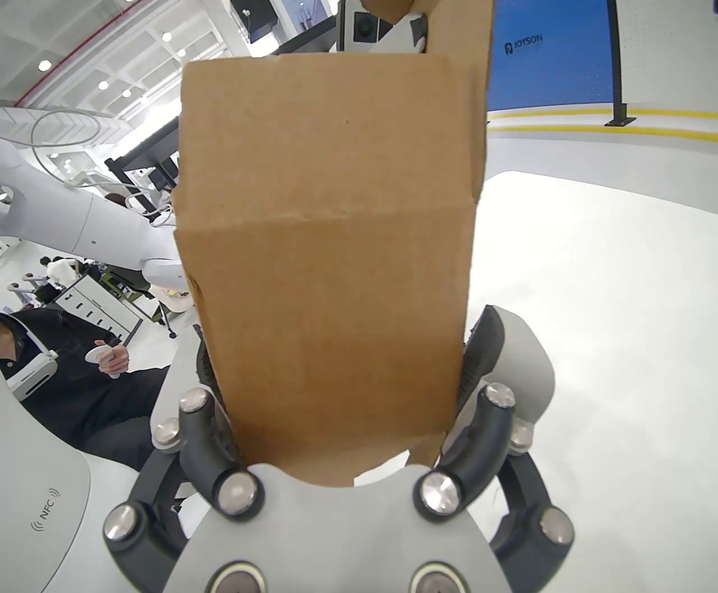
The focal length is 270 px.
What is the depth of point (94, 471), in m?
0.282
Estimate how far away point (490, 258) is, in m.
0.446
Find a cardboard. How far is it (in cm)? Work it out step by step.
Pixel: (325, 204)
Edges: (176, 231), (471, 246)
Apparent size = sqrt((471 - 176)**2 + (246 - 231)**2) = 295 px
Real size ~ 8.0 cm
Depth = focal length * real size / apparent size = 270 * 8.0 / 295 = 7.3 cm
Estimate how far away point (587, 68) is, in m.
1.528
